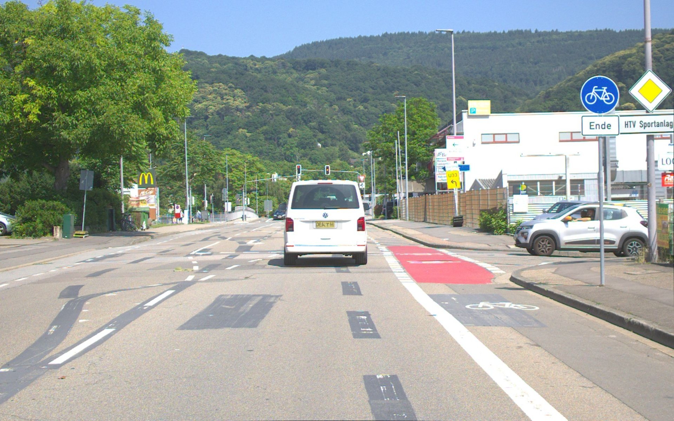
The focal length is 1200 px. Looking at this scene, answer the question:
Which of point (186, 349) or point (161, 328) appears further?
point (161, 328)

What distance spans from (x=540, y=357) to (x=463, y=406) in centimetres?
293

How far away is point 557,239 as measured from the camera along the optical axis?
106 ft

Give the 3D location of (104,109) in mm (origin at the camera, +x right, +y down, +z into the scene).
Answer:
(-10273, -4307, 53721)

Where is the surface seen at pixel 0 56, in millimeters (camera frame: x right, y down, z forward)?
(-15420, -6861, 55471)

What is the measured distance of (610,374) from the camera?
10756 millimetres

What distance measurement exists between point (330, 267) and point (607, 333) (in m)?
14.0

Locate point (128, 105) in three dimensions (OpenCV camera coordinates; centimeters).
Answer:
(-929, -450, 5414)

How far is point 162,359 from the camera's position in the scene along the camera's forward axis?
1172 centimetres

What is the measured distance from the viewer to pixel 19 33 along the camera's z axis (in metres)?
55.3

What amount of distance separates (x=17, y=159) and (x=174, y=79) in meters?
8.52

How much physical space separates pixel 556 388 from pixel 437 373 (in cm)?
125

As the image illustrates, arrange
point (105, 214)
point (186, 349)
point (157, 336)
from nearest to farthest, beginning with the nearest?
point (186, 349) → point (157, 336) → point (105, 214)

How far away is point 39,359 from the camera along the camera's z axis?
39.6 feet

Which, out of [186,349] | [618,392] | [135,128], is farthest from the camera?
[135,128]

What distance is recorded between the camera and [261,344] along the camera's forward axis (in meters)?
12.9

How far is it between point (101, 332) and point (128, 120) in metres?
40.0

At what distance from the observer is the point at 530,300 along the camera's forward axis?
62.0ft

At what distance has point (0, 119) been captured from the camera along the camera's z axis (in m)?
54.3

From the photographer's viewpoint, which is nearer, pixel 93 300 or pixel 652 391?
pixel 652 391

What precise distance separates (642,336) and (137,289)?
1057cm

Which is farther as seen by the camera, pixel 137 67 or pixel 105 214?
pixel 105 214

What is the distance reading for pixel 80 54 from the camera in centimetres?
5350
